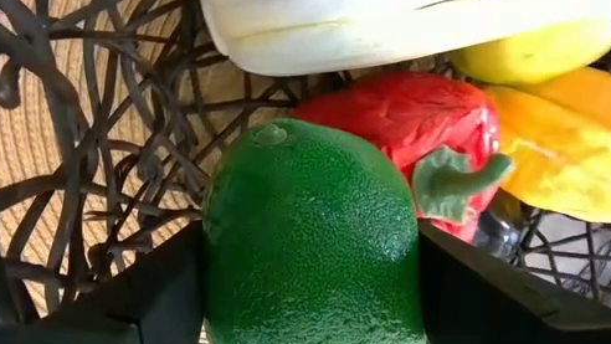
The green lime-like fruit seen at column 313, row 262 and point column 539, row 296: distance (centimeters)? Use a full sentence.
The distance from the green lime-like fruit seen at column 313, row 262 to point column 539, row 296 is 4.0 centimeters.
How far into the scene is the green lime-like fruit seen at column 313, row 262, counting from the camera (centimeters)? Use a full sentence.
The green lime-like fruit seen at column 313, row 262 appears at a camera distance of 8.3 centimeters.
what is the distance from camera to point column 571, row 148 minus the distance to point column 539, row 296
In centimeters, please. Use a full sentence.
Point column 571, row 148 sits deeper in the scene than point column 539, row 296, by 11.4 centimeters.
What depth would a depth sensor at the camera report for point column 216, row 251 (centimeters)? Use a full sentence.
In camera coordinates, point column 216, row 251 has a depth of 8.8 centimeters.
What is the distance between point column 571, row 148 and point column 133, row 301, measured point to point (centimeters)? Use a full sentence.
The direct distance between point column 571, row 148 and point column 133, row 301 works out to 19.0 centimeters.
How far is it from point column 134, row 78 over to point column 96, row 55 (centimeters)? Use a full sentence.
The vector from point column 134, row 78 to point column 96, row 55 has a length of 1.7 centimeters.
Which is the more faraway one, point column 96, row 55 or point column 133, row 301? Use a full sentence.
In terms of distance to the camera, between point column 96, row 55 and point column 133, row 301 the larger belongs to point column 96, row 55.
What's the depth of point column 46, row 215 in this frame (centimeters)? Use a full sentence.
From where the picture was taken, point column 46, row 215 is about 17.0 centimeters away.
